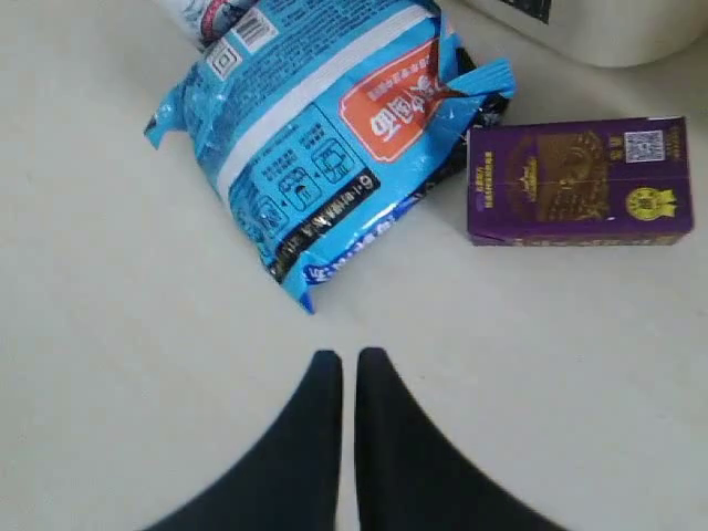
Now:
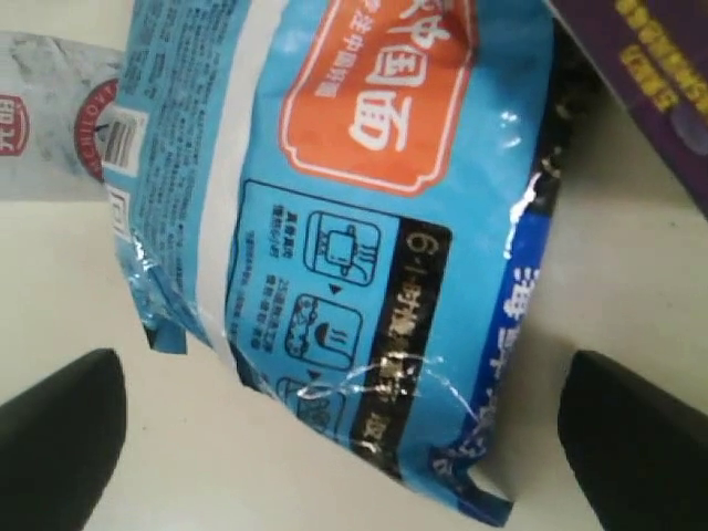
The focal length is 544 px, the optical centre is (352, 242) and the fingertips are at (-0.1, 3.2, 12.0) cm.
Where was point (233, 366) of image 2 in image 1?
[232, 177]
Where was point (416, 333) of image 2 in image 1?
[339, 214]
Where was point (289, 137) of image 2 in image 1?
[345, 102]
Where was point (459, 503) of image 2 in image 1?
[303, 294]
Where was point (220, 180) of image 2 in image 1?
[300, 93]
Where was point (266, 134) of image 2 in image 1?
[336, 92]
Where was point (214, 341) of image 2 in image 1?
[229, 158]
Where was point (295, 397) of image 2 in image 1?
[267, 208]
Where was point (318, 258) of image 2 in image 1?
[320, 158]
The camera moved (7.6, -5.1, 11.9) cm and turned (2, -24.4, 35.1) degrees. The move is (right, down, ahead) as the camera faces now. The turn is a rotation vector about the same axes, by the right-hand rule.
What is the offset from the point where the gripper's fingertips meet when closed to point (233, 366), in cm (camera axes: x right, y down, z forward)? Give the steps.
In image 1: (232, 177)
Lens distortion: small
With the camera's turn undone = (232, 177) rotated by (-2, 24.4, -35.1) degrees = (443, 206)
Shift in x = 443 − 233 = 210 px
Pixels from centre = 443 − 352 = 91 px
Depth = (focal length × move right − pixels from centre × move ahead) ÷ shift = (544 × 7.6 − 91 × 11.9) ÷ 210 = (4134.4 − 1082.9) ÷ 210 = 3051.5 ÷ 210 = 14.5 cm
Right of the camera = (x − centre x) × depth ÷ focal length = (233 − 352) × 14.5 ÷ 544 = -3.2 cm
Down from the camera = (y − centre y) × depth ÷ focal length = (366 − 242) × 14.5 ÷ 544 = 3.3 cm
Offset = (right, down, depth) − fingertips = (-3.2, 3.3, 14.5) − (-0.1, 3.2, 12.0) = (-3.1, 0.1, 2.5) cm
Would the fingertips close on that exact spot? no
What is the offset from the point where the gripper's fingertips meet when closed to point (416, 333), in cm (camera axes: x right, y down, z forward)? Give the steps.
In image 1: (339, 214)
Lens distortion: small
With the camera's turn undone = (339, 214) rotated by (-2, 24.4, -35.1) degrees = (558, 171)
Shift in y = 171 − 333 = -162 px
Pixels from centre = 171 − 242 = -71 px
Depth = (focal length × move down − pixels from centre × move ahead) ÷ shift = (544 × (-5.1) − (-71) × 11.9) ÷ (-162) = (-2774.4 − (-844.9)) ÷ (-162) = -1929.5 ÷ (-162) = 11.9 cm
Right of the camera = (x − centre x) × depth ÷ focal length = (416 − 352) × 11.9 ÷ 544 = 1.4 cm
Down from the camera = (y − centre y) × depth ÷ focal length = (333 − 242) × 11.9 ÷ 544 = 2.0 cm
Offset = (right, down, depth) − fingertips = (1.4, 2.0, 11.9) − (-0.1, 3.2, 12.0) = (1.5, -1.2, -0.1) cm
Would the fingertips close on that exact spot? maybe
